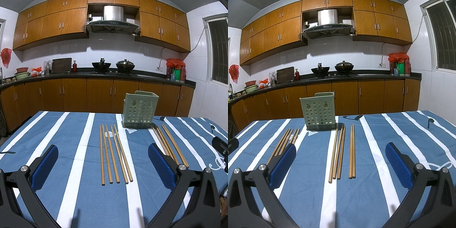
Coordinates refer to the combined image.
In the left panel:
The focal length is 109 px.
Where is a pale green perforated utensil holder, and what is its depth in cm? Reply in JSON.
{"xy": [140, 110], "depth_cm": 40.6}
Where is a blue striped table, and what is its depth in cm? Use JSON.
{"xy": [61, 140], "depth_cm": 34.1}
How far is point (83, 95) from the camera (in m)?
1.56
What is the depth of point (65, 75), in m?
1.45
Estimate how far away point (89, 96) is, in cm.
157.3
